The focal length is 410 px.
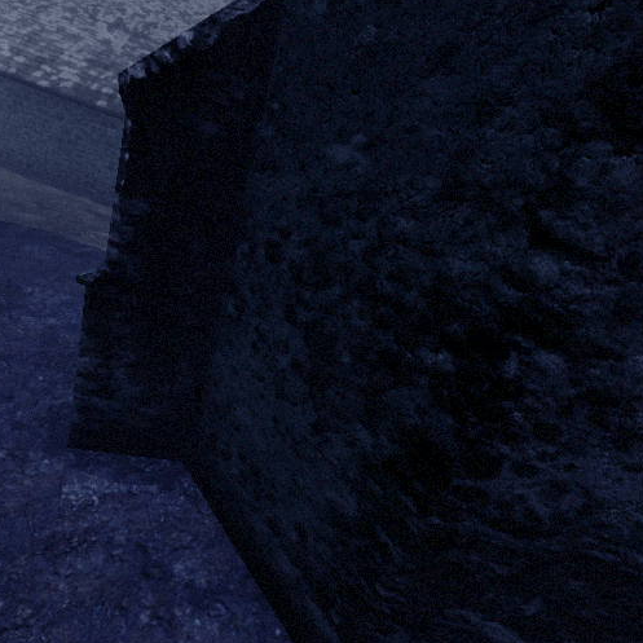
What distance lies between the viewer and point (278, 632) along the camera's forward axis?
3770mm

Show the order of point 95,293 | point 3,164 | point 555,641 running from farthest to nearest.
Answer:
point 3,164 → point 95,293 → point 555,641

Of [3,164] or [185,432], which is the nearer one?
[185,432]

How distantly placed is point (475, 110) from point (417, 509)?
7.98 feet

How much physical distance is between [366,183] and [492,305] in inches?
49.2

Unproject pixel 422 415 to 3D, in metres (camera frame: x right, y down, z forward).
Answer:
(0.65, 0.61, 2.61)

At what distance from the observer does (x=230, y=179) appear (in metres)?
4.04

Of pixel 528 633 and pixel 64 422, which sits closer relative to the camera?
pixel 528 633

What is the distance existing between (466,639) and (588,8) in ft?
12.9

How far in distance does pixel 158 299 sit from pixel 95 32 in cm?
1683

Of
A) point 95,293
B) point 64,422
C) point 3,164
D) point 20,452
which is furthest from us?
point 3,164

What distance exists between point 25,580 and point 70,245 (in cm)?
898

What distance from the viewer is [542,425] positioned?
227cm

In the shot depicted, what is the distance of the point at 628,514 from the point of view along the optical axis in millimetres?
2374

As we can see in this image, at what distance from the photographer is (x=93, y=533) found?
415 centimetres

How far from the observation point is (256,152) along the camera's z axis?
12.7 ft

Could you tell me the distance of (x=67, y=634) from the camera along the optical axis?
10.9ft

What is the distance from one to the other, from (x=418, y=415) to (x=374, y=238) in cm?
123

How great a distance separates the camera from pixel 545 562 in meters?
2.59

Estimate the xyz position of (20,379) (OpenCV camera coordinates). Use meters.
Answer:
(-4.16, 0.83, 5.86)

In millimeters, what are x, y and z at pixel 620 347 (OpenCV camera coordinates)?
(1536, 137, 2062)

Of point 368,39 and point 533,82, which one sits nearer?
point 533,82

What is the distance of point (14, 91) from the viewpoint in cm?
1513
